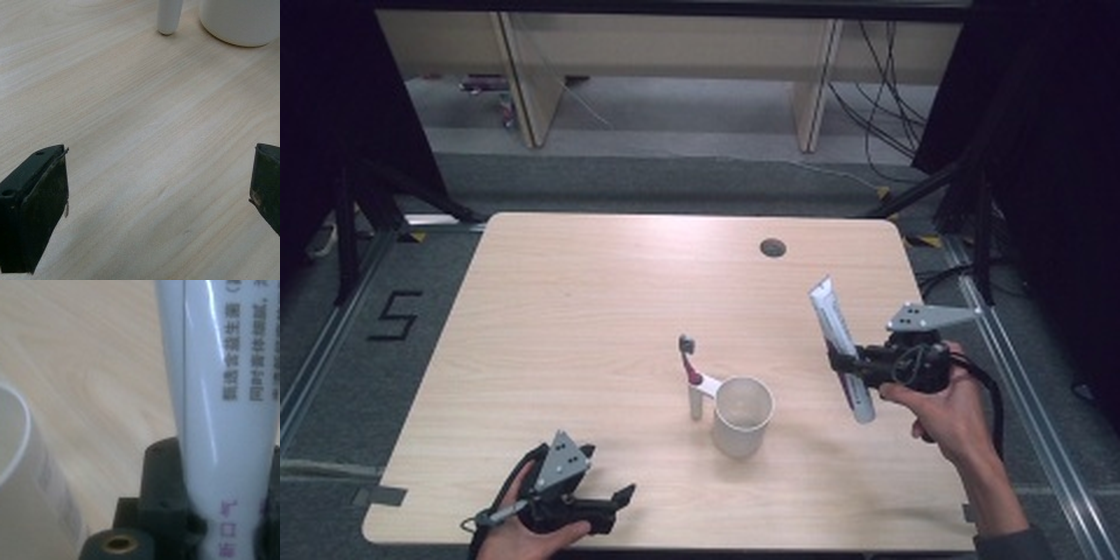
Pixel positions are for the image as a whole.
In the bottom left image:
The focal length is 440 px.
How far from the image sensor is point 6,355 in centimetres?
38.2

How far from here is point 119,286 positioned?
0.419m

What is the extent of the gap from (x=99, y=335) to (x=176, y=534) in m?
0.320

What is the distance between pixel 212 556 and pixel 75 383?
27.7 centimetres

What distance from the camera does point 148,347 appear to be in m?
0.355

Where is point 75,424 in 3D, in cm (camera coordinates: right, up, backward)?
(-4.5, -0.3, -31.5)

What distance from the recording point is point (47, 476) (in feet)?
0.641

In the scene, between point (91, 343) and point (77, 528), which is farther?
point (91, 343)

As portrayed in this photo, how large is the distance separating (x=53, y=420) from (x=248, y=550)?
0.258m

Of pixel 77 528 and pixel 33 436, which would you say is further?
pixel 77 528

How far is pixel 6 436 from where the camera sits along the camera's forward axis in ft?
0.731

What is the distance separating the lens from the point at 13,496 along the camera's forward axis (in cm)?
17.5

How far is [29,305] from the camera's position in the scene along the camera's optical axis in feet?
1.399

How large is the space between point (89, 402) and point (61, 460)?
0.173 ft

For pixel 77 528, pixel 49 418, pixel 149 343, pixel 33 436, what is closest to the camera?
pixel 33 436

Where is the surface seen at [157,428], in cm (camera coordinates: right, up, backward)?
(1.3, -0.6, -29.8)

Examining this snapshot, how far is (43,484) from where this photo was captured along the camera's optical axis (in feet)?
0.632
